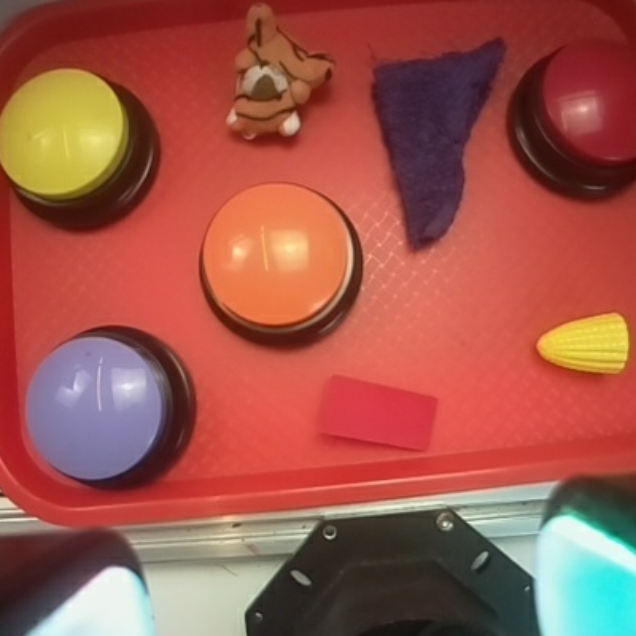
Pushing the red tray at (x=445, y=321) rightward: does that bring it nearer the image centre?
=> no
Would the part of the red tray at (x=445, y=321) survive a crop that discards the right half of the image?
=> no
